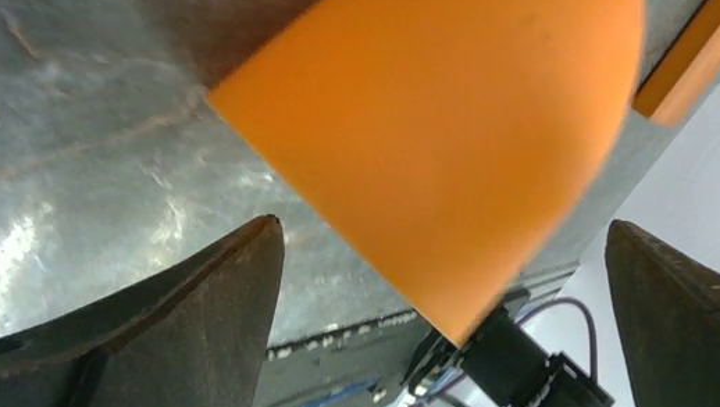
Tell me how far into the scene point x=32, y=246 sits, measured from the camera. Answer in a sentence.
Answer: The distance between the lens and point x=32, y=246 is 15.1 cm.
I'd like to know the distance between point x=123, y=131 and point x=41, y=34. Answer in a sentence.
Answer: As the crow flies, point x=123, y=131 to point x=41, y=34 is 3.1 cm.
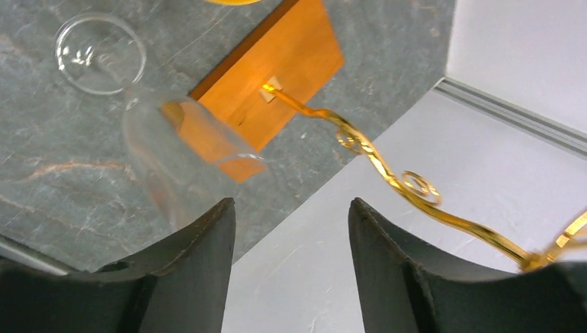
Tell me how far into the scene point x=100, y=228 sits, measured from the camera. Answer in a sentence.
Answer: The distance between the lens and point x=100, y=228 is 36.1 cm.
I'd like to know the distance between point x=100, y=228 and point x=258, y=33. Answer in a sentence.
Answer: As the crow flies, point x=100, y=228 to point x=258, y=33 is 27.2 cm.
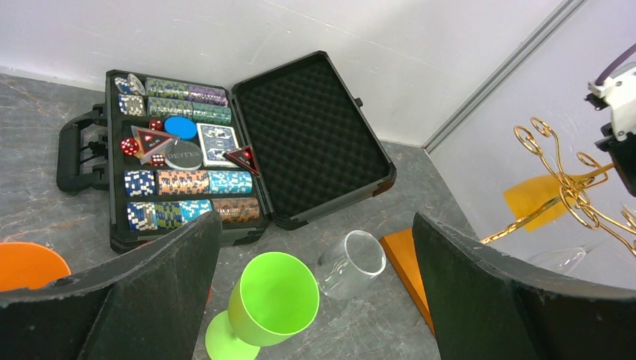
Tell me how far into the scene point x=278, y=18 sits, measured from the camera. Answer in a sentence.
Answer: The distance between the lens and point x=278, y=18 is 59.6 cm.
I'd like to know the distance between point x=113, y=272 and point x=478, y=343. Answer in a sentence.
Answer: As the crow flies, point x=113, y=272 to point x=478, y=343 is 9.9 cm.
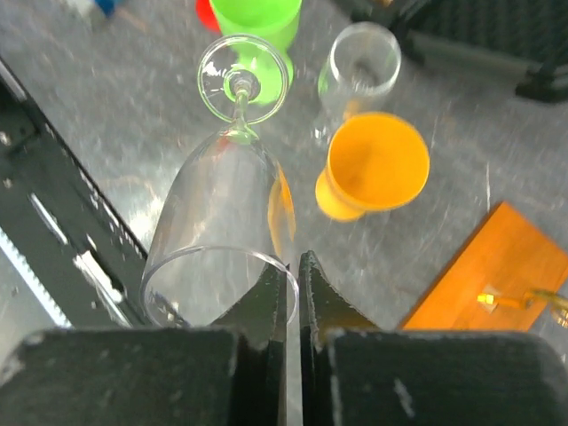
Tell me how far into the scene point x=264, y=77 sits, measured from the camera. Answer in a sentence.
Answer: The distance between the lens and point x=264, y=77 is 30.0 cm.
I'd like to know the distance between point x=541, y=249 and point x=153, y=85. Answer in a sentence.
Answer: As the crow flies, point x=541, y=249 to point x=153, y=85 is 52.5 cm.
